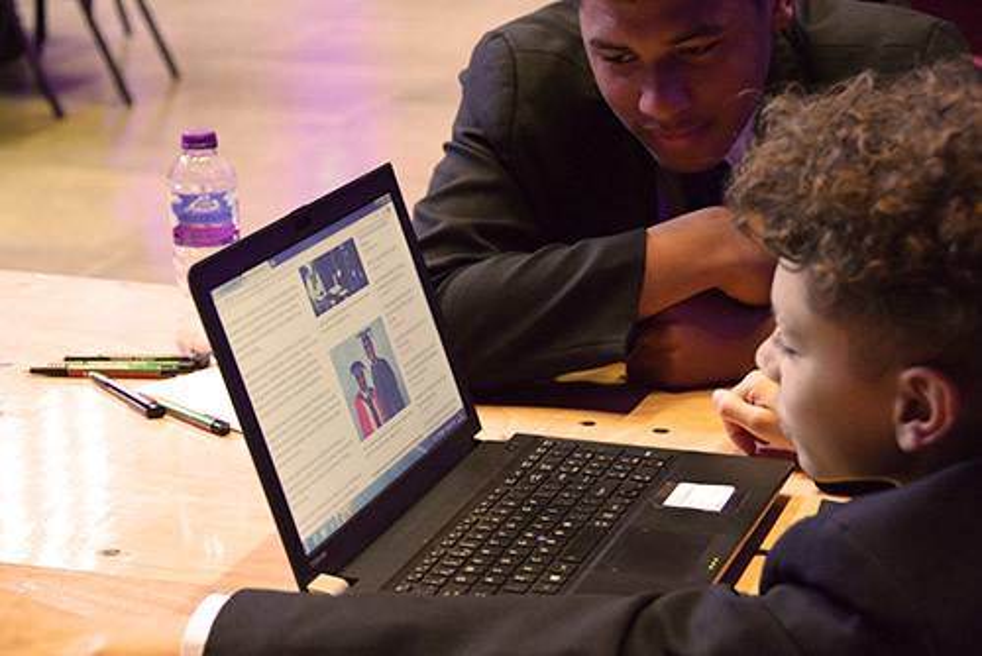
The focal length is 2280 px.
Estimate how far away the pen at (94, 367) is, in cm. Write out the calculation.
Edge pixels: (28, 370), (177, 371)
True span across the line of sight ≈ 14.7 cm
Span in the image = sqrt((177 - 28)^2 + (371 - 370)^2) = 149 px
Depth = focal length * true span / span in the image = 2280 * 14.7 / 149 = 224.9 cm
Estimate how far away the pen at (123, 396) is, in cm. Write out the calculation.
Edge pixels: (92, 372), (162, 417)
True span across the line of sight ≈ 8.0 cm
Span in the image = sqrt((162 - 92)^2 + (417 - 372)^2) = 83 px
Depth = focal length * true span / span in the image = 2280 * 8.0 / 83 = 219.8 cm
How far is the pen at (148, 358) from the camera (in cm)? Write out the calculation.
Edge pixels: (63, 361), (210, 361)
True span across the line of sight ≈ 14.7 cm
Span in the image = 210 - 63 = 147 px
Depth = focal length * true span / span in the image = 2280 * 14.7 / 147 = 228.0 cm
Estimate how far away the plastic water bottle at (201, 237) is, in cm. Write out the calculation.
Edge pixels: (194, 130), (208, 353)
True span across the line of sight ≈ 23.9 cm
Span in the image = sqrt((208 - 194)^2 + (353 - 130)^2) = 223 px
Depth = focal length * true span / span in the image = 2280 * 23.9 / 223 = 244.4 cm
